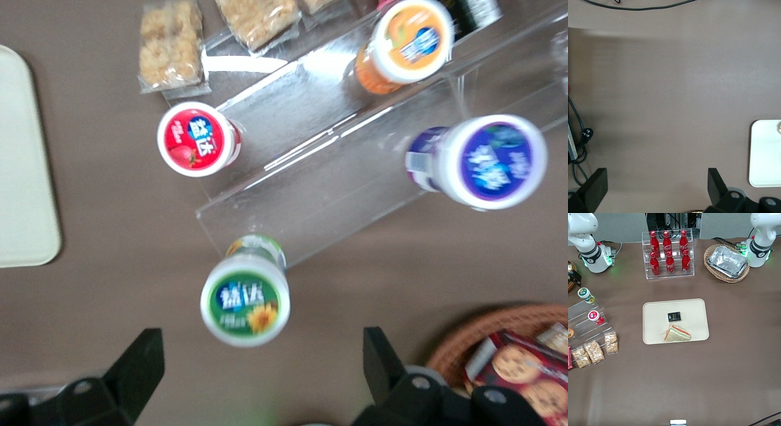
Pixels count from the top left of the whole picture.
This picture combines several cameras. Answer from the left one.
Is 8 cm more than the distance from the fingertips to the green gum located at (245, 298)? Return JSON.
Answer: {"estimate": true}
